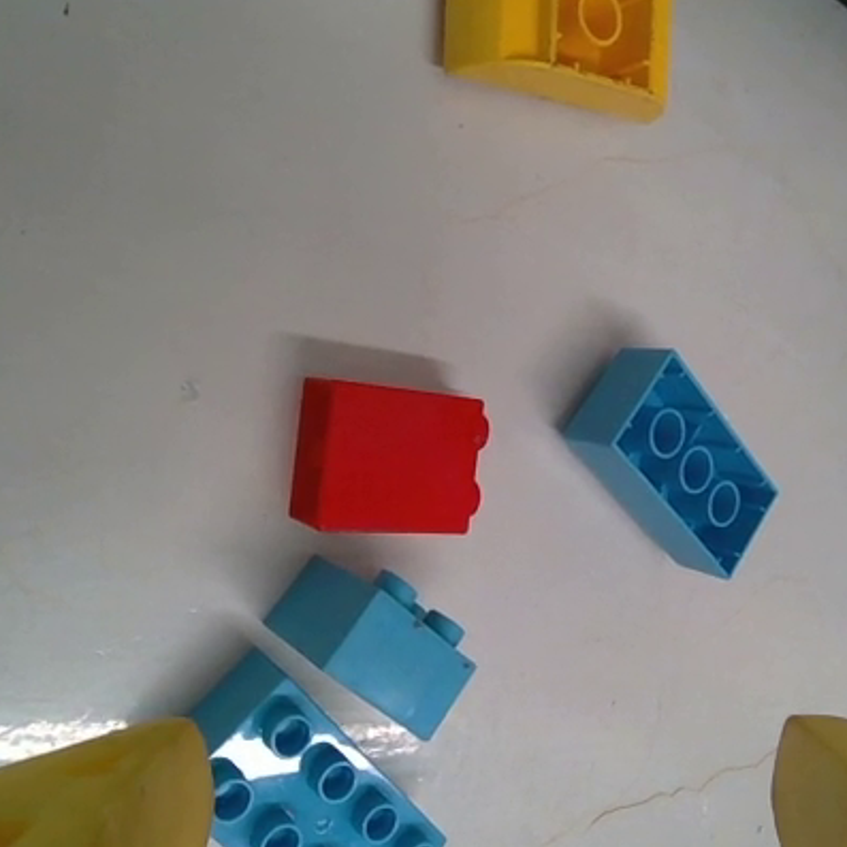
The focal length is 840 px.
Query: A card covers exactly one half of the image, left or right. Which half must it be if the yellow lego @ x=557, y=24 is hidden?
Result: right
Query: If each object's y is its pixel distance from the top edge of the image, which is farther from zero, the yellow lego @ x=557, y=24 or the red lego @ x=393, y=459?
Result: the red lego
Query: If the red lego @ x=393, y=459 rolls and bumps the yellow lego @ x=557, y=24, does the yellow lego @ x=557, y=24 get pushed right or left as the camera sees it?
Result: right
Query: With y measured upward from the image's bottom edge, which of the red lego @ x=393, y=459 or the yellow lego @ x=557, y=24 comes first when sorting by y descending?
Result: the yellow lego
